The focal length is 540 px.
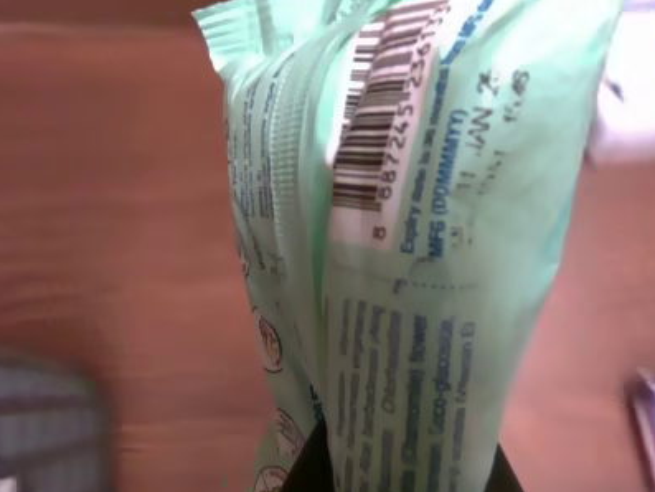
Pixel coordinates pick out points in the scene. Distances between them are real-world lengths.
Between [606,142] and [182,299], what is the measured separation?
0.397 meters

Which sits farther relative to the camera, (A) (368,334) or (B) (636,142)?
(B) (636,142)

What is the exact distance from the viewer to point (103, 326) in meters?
0.502

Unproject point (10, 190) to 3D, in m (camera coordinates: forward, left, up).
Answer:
(0.545, 0.299, 0.052)

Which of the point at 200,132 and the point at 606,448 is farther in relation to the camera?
the point at 200,132

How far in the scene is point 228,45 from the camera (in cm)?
11.0

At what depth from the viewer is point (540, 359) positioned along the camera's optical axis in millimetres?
443

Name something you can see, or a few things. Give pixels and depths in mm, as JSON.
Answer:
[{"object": "barcode", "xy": [383, 98], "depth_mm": 67}, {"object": "green packet", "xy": [419, 240], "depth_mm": 61}]

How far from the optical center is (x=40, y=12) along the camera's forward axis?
0.589m

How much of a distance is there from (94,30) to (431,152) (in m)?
0.608

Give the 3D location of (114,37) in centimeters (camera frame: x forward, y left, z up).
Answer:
(57.1, 21.3, 21.1)

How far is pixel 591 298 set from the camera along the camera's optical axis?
1.471 ft

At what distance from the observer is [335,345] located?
7.0 centimetres

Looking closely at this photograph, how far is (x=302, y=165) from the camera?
84 mm

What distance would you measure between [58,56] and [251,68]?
557 millimetres

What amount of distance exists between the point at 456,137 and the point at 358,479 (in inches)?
1.68

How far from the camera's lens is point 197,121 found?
537 mm

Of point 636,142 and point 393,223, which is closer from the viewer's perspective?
point 393,223
